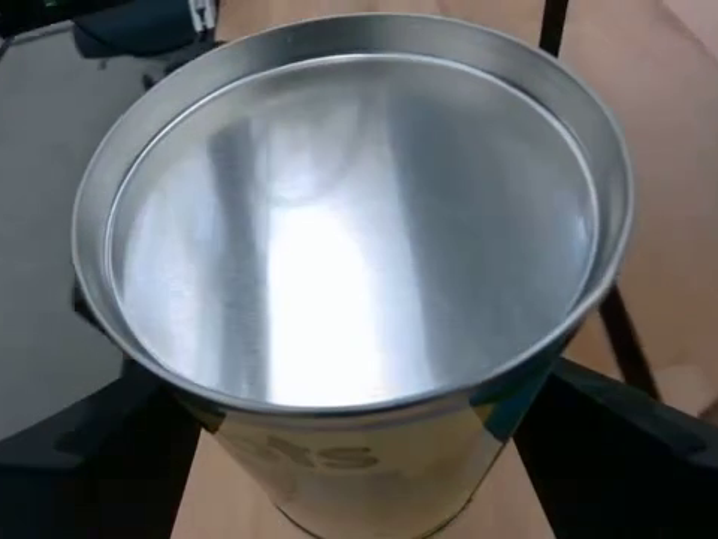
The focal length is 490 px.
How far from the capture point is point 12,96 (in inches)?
77.87

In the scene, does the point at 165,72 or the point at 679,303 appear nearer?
the point at 679,303

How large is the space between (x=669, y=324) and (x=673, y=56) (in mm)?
193

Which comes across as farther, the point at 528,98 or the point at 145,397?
the point at 528,98

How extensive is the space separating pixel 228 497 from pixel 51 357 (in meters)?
1.20

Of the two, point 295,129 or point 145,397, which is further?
point 295,129

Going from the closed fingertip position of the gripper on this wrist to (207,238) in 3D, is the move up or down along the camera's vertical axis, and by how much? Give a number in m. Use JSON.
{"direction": "up", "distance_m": 0.026}

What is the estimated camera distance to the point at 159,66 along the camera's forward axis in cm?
42.8

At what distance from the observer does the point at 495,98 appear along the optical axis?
0.10m

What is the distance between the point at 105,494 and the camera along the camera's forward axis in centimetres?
6.0

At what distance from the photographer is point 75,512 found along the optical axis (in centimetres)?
5.4

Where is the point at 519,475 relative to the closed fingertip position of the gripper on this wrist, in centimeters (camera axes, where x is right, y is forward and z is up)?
(6.3, 8.6, -6.1)

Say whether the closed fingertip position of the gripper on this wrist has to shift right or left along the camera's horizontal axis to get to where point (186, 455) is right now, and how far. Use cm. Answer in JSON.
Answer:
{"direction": "left", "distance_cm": 3.2}

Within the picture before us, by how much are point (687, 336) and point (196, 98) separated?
216 mm

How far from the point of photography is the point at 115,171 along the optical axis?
10.0 centimetres

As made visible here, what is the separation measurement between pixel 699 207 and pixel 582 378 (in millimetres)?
214

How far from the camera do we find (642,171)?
0.27 meters

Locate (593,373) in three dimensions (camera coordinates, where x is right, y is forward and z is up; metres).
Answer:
(0.041, 0.090, -0.018)

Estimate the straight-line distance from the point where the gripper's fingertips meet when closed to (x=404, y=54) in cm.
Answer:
7.1

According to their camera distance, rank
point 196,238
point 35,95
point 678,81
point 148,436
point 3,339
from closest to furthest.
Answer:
point 148,436 < point 196,238 < point 678,81 < point 3,339 < point 35,95

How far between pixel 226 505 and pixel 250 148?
0.532 feet

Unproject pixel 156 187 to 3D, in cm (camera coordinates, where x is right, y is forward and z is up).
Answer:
(-4.5, 10.4, 1.8)

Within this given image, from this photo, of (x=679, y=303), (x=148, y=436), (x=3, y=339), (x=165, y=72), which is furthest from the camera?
(x=3, y=339)

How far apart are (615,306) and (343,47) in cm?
17.7

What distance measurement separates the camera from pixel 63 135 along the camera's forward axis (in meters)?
1.72

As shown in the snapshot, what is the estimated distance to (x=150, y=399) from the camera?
0.07 metres

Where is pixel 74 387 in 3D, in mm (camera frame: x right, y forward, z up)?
(-680, 1092, -280)
